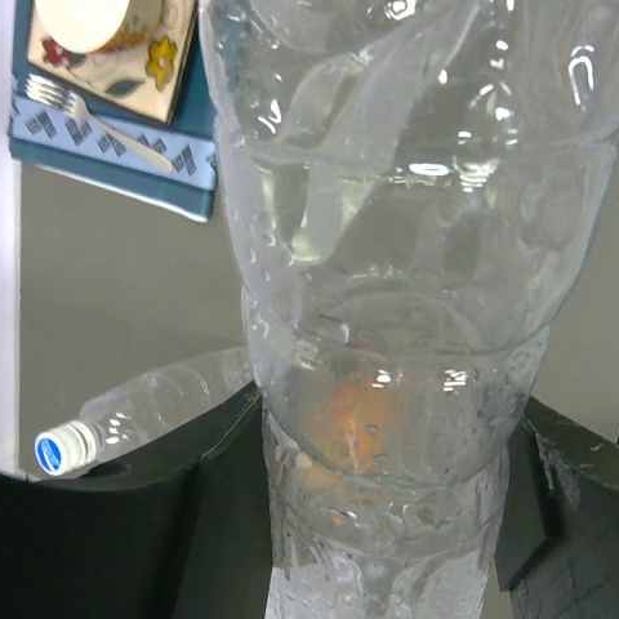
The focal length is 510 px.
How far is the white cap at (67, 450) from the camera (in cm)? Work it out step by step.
Real size ≈ 3.0 cm
Endpoints: (58, 427), (74, 468)
Size in the image = √((74 − 58)² + (468 − 427)²) = 44 px
Depth = focal length × real size / size in the image = 510 × 3.0 / 44 = 34.8 cm
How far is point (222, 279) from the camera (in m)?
0.52
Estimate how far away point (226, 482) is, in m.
0.08
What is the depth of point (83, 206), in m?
0.57
